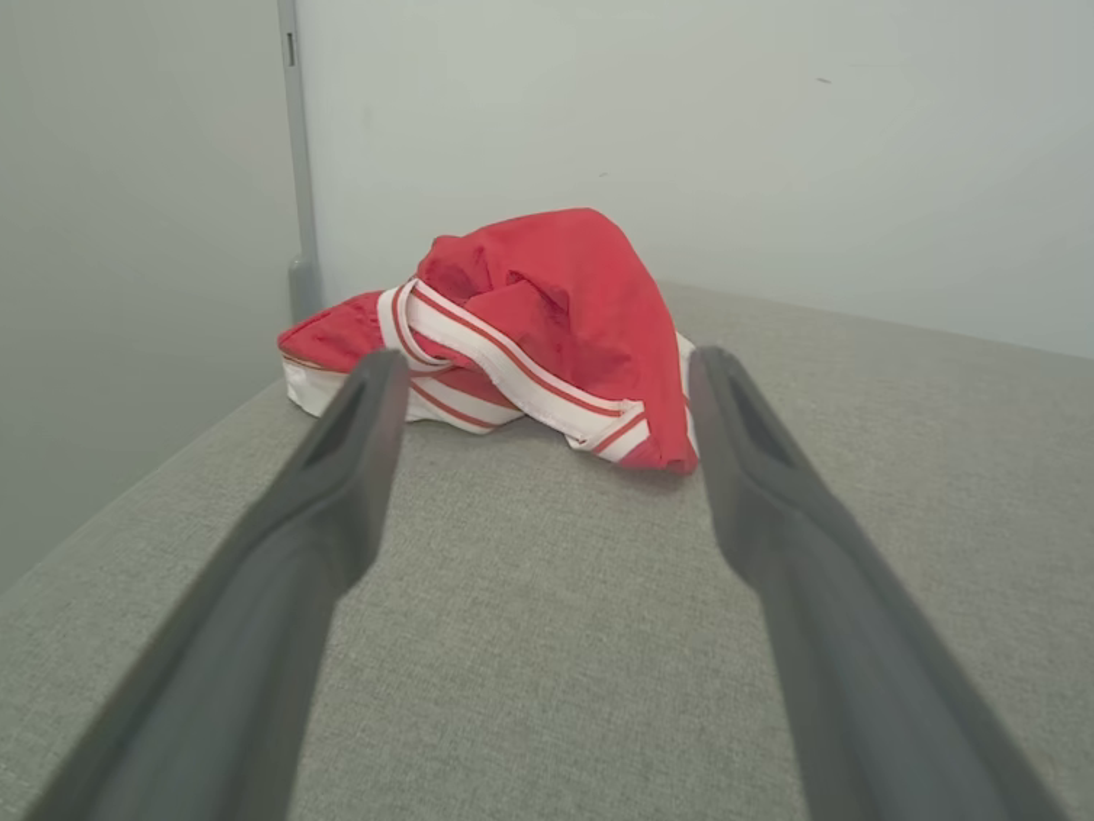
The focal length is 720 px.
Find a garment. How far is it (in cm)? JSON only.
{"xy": [520, 335], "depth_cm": 34.8}
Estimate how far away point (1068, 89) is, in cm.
59.3
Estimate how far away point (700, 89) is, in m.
0.701
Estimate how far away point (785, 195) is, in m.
0.708
